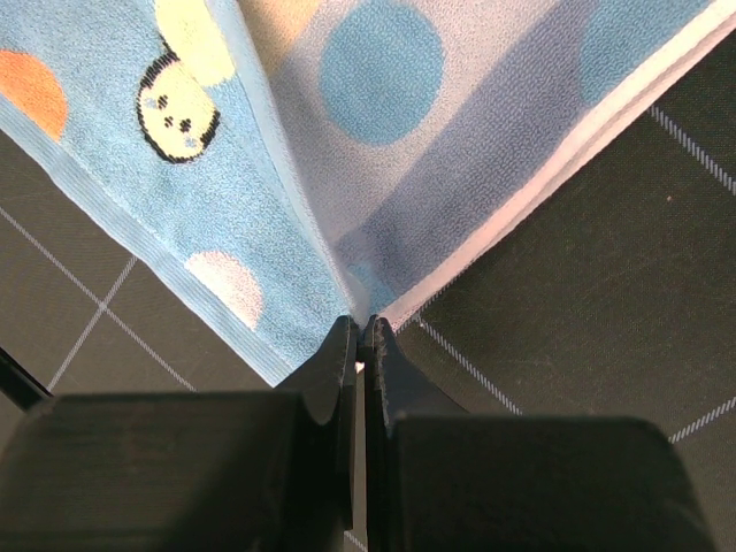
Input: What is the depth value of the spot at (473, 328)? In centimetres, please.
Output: 17.8
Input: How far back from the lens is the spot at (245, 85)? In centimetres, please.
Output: 16.0
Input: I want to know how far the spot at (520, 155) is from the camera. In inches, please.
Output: 5.8
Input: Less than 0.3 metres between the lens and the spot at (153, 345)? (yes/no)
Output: Yes.
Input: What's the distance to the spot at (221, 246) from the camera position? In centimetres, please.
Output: 19.2
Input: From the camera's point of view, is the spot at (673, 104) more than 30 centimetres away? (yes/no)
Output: No.
